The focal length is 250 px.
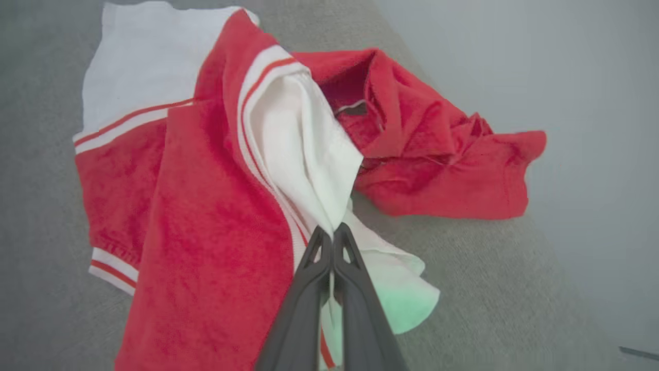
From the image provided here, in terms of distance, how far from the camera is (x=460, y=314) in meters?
0.188

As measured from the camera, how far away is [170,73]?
20.5 cm

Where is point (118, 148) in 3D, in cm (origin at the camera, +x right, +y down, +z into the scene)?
(-15.1, -2.6, 17.8)

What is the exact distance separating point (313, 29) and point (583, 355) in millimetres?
377

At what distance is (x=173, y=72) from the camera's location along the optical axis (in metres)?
0.205

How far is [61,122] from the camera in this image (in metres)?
0.190

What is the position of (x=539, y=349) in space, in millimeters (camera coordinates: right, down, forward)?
(168, 131, 192)

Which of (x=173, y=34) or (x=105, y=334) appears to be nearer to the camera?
(x=105, y=334)

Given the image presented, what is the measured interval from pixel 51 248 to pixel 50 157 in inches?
2.71

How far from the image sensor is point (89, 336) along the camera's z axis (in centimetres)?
15.9

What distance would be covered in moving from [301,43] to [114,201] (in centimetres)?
20.3

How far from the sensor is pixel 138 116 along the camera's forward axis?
18.8 cm

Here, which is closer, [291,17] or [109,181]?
[109,181]

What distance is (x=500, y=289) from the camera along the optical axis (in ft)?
0.655

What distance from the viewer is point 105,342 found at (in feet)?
0.519

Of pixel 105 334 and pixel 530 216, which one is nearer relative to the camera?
pixel 105 334

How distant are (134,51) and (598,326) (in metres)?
0.467

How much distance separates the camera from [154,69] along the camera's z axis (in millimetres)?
205

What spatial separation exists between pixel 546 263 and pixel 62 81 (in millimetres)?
439

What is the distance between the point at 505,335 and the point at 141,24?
40.1 centimetres

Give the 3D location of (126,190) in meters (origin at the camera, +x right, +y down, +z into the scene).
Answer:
(-0.141, 0.004, 0.174)
